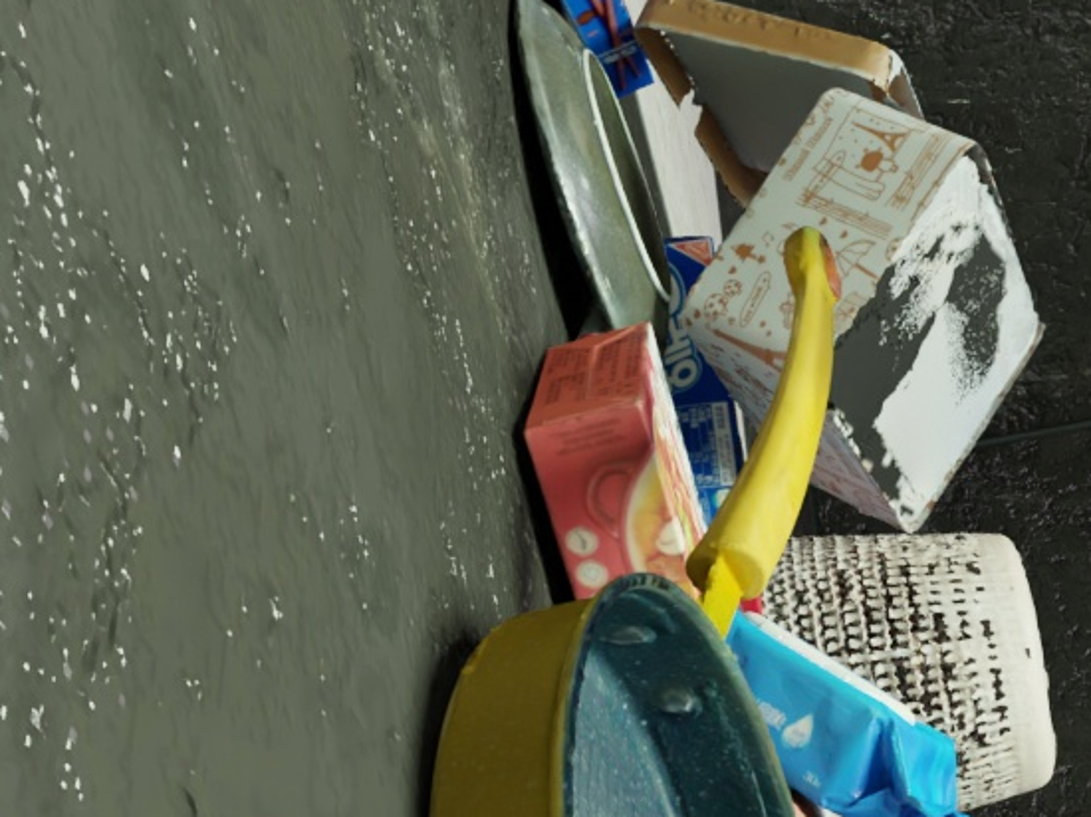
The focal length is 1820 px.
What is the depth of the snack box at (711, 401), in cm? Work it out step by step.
Edges: (668, 238), (721, 504)
Actual size ~ 13.3 cm
Size in the image = sqrt((721 - 668)**2 + (504 - 238)**2) = 271 px
Distance from the camera = focal length * actual size / size in the image = 1820 * 13.3 / 271 = 89.3 cm
